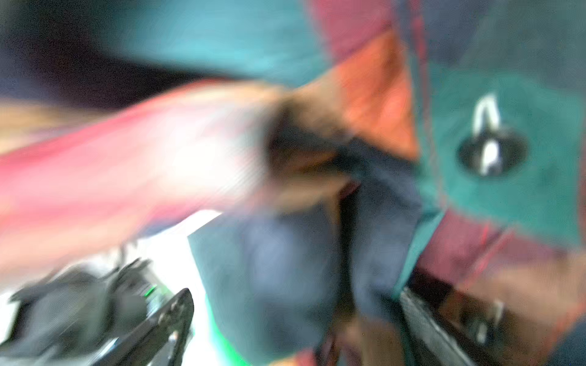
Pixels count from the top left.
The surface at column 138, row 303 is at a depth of 28.3 centimetres.
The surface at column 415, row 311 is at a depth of 7.9 centimetres.
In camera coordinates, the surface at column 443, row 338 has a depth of 6.5 centimetres.
